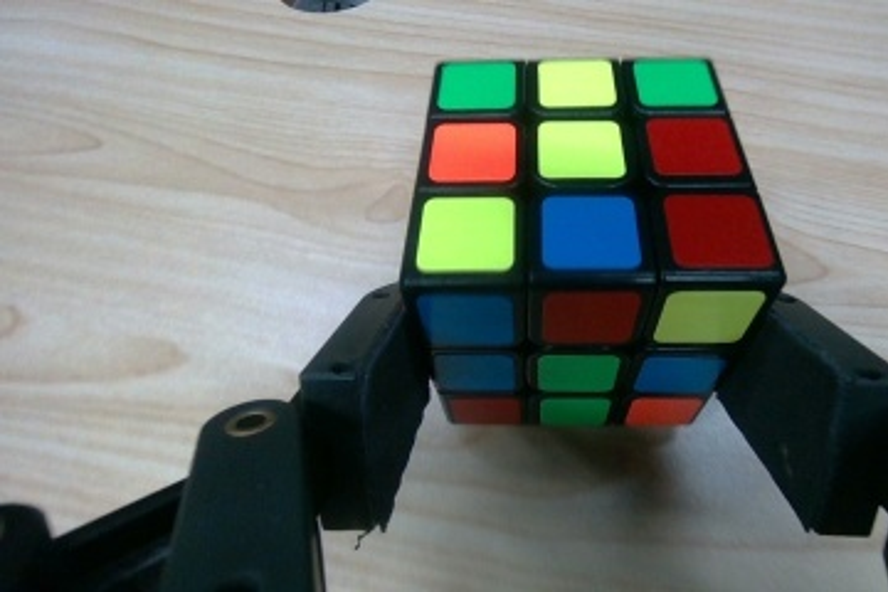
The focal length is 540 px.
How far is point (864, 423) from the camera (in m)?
0.065
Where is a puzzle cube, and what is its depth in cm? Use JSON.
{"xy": [590, 235], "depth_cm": 7.2}
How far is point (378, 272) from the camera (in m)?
0.150
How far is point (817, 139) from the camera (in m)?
0.168
